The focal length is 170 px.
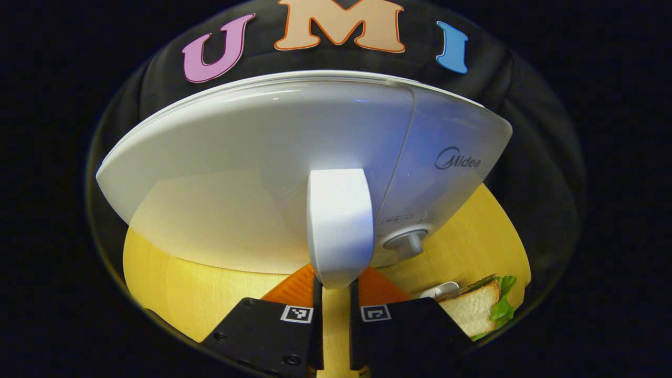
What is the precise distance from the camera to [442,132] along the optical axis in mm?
53

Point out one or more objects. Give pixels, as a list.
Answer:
- round wooden table (173, 283)

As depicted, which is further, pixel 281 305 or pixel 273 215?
pixel 273 215

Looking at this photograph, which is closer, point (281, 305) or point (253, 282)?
point (281, 305)

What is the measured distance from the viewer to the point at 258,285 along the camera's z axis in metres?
0.190

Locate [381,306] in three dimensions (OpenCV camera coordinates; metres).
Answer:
(0.022, 0.063, 0.061)

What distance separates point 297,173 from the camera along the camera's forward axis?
0.064 meters

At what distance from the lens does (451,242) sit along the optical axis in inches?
9.52

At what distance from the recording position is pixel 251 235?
0.337ft

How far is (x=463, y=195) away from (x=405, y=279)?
7.50 inches

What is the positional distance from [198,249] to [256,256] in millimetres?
77

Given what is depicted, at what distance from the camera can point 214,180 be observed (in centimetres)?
6.3

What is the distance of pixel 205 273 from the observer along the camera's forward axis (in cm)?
18.8

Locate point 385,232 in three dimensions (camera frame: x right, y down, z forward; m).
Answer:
(0.034, 0.031, 0.110)

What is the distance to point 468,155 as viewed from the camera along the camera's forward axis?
0.207 feet

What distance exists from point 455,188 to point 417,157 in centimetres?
4.6

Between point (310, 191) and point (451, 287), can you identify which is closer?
point (310, 191)
